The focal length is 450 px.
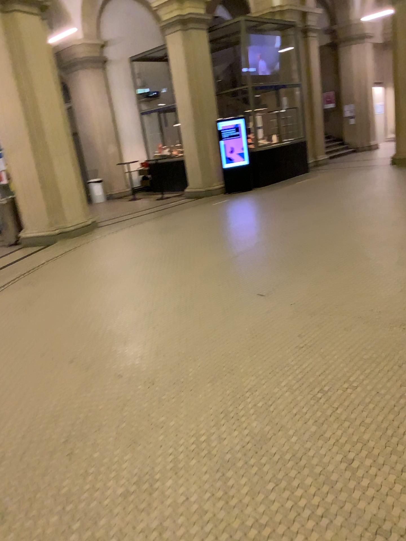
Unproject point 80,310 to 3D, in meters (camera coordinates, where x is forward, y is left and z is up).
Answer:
(4.46, 1.21, -0.46)

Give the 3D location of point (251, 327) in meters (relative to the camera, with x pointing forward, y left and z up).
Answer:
(3.51, -0.39, -0.49)

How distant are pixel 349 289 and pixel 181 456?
2321 millimetres

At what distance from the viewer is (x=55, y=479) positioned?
2.18 meters

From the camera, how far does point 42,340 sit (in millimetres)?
3908

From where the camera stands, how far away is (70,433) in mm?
2533

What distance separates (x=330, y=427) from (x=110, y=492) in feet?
3.60

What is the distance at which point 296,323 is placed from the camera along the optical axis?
11.3ft

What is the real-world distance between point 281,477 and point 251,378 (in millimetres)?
868

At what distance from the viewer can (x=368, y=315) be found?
3389 mm

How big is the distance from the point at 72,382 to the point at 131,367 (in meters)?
0.41

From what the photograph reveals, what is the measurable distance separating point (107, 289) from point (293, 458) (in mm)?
3302

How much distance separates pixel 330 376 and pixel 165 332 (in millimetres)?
1477

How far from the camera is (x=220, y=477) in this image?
2020 mm

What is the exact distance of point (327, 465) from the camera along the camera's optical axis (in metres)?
1.99

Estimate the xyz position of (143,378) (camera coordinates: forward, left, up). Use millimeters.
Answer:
(3010, 391, -763)

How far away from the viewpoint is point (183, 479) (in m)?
2.04

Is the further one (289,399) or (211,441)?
(289,399)

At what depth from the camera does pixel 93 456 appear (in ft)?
7.55
